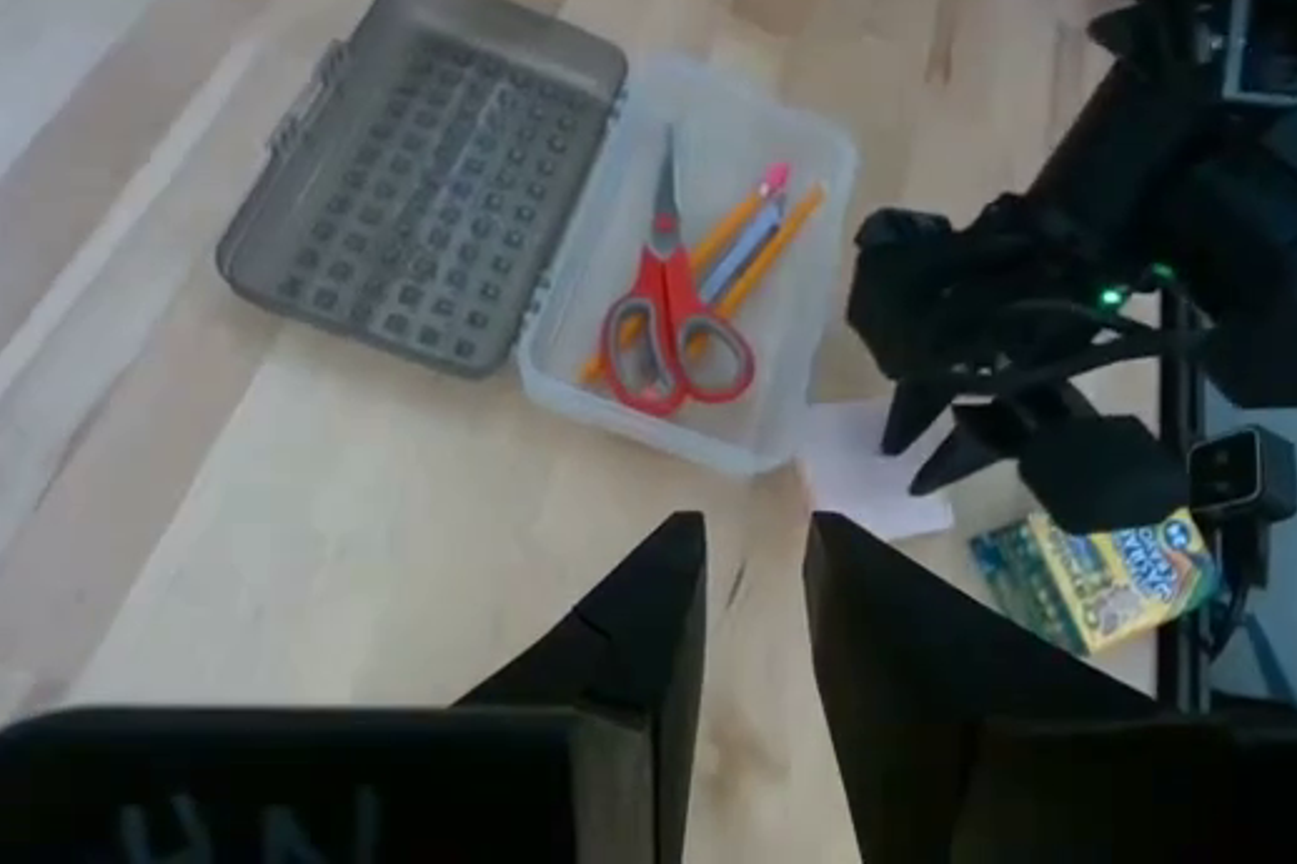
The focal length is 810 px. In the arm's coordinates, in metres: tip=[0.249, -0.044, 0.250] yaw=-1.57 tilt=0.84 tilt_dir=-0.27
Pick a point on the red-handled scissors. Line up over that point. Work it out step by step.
Red-handled scissors: pixel (677, 301)
Spot straight below the gripper: (529, 729)
Offset right in the image ~ 0.059 m
Offset up in the image ~ 0.212 m
Image right, in the arm's axes = (cos(yaw), sin(yaw)) = (cos(-1.57), sin(-1.57)) = (0.001, -1.000)
Image up, in the arm's axes = (-sin(yaw), cos(yaw)) = (1.000, 0.001)
Move = offset right * image right + offset up * image up = 0.059 * (0.001, -1.000) + 0.212 * (1.000, 0.001) = (0.212, -0.059) m
Target = tip + move = (0.249, -0.044) + (0.212, -0.059) = (0.461, -0.103) m
Length of the move = sqrt(0.212**2 + (-0.059)**2) = 0.220 m
Lined up to begin with (within 0.02 m)? 0.220 >= 0.02, so no
